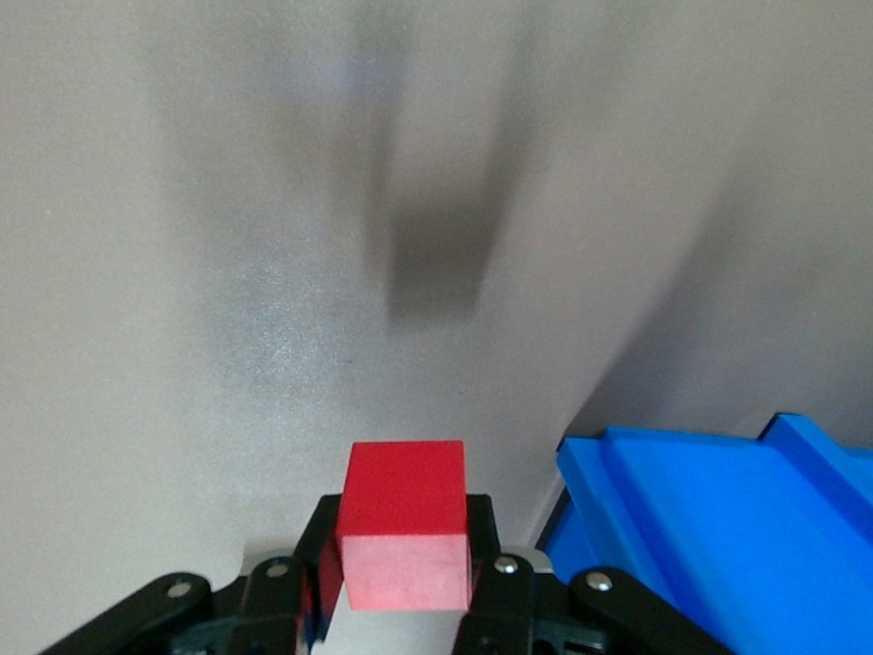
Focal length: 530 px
Does the red cube measure less than 81 millimeters from side to side?
Yes
Work out how far the red cube is from the camera's viewpoint.
Roughly 139 millimeters
